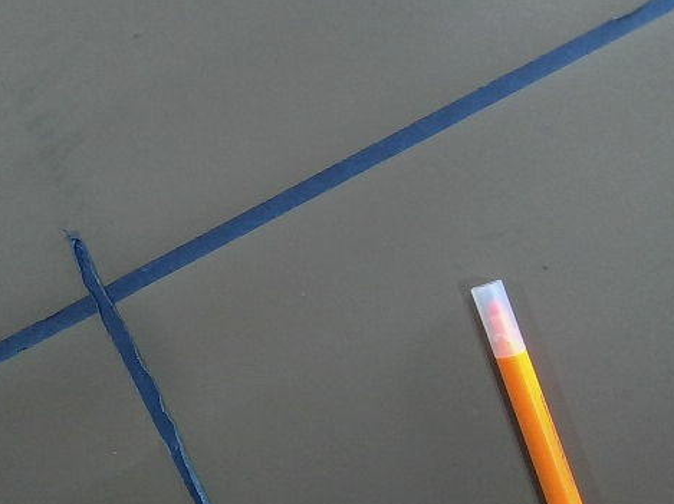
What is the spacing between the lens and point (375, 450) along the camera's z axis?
0.334 meters

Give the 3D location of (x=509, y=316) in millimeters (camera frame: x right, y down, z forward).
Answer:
(85, 32, 331)

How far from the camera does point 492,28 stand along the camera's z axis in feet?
1.102

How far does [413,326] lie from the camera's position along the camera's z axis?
335mm

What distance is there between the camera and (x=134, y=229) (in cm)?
34.1

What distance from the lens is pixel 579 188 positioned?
33.3cm

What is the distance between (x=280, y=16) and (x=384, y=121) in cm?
7.5

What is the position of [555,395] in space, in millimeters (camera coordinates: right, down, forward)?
(108, 71, 331)

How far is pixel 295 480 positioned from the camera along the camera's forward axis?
335mm

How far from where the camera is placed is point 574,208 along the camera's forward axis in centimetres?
33.3

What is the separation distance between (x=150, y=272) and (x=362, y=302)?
10.9 centimetres

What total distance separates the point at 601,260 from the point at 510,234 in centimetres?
4.6

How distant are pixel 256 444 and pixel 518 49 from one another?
238 mm

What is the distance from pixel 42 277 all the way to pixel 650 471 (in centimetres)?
32.0

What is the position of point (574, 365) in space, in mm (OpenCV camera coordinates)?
(117, 56, 331)

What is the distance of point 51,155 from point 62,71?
4.4 centimetres

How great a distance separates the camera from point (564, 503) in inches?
12.91

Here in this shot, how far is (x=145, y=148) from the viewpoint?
34.1 cm
